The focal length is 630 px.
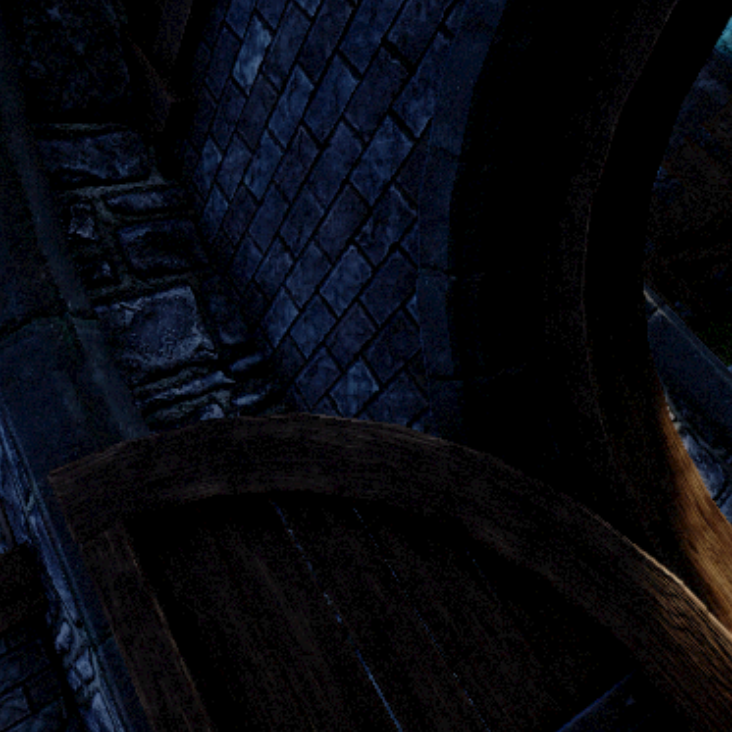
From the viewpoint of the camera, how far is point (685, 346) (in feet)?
15.5

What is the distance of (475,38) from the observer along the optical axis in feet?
5.04

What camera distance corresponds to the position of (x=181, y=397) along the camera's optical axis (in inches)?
112

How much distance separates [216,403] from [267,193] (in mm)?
1002

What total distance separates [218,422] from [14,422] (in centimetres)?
107

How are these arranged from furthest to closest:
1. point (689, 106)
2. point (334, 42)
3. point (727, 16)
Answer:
1. point (689, 106)
2. point (334, 42)
3. point (727, 16)

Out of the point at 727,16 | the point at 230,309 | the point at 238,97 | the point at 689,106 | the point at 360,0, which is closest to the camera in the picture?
the point at 727,16

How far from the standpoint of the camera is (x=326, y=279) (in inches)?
105

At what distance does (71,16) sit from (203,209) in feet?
3.80

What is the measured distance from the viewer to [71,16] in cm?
277

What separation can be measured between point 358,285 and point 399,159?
56 cm

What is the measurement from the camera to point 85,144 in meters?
2.90

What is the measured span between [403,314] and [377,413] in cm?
49

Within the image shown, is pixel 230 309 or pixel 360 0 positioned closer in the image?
pixel 360 0

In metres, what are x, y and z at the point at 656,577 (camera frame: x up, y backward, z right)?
(-0.52, -1.81, 0.72)

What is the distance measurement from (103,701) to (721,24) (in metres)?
3.95

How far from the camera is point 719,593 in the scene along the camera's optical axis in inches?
83.0

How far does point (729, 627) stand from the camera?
2065mm

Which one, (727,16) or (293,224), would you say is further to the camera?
(293,224)

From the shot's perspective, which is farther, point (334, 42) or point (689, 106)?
point (689, 106)

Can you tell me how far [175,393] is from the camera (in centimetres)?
284

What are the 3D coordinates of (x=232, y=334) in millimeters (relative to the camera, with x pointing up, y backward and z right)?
(173, -3147, -693)

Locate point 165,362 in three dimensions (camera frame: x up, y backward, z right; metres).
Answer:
(0.03, -2.89, -0.95)
